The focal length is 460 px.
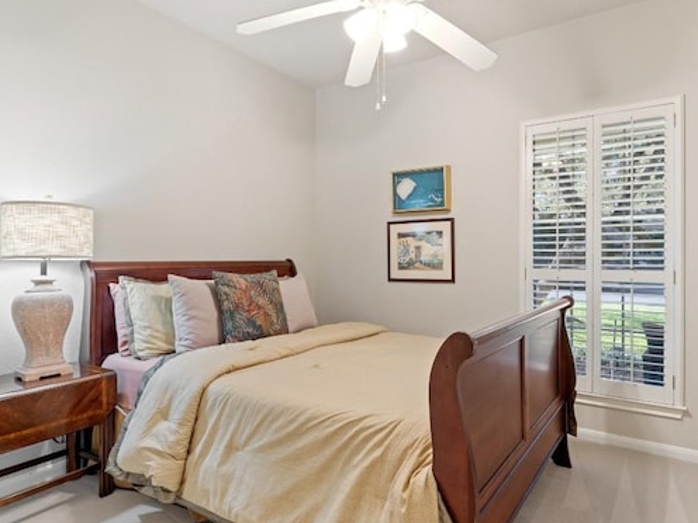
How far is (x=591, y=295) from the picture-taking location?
2926 millimetres

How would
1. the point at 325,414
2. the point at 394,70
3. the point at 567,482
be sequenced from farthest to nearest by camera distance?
1. the point at 394,70
2. the point at 567,482
3. the point at 325,414

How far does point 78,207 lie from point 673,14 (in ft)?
11.8

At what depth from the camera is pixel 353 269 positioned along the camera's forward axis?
4.16 metres

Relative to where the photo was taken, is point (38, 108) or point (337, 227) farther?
point (337, 227)

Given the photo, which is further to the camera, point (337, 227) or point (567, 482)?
point (337, 227)

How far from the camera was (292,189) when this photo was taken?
4.20 m

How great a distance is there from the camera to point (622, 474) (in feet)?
8.18

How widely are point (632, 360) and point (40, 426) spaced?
3.24m

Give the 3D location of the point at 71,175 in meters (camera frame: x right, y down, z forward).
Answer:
(-1.58, -0.50, 2.71)

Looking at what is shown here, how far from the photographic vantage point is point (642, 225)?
2.74 m

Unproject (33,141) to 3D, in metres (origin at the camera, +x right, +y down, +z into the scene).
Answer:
(-1.69, -0.65, 2.56)

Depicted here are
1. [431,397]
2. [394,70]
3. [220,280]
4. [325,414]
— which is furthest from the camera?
[394,70]

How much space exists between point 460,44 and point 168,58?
2.11 metres

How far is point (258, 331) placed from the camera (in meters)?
2.87

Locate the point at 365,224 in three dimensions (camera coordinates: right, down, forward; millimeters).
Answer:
(151, -336, 4077)

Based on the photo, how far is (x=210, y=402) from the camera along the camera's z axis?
204 centimetres

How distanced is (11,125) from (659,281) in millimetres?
3763

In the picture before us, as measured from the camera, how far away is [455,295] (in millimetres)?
3557

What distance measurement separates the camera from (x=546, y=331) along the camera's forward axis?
2373mm

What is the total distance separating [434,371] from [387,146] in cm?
285

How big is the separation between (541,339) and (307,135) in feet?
9.68

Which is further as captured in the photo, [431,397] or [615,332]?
[615,332]
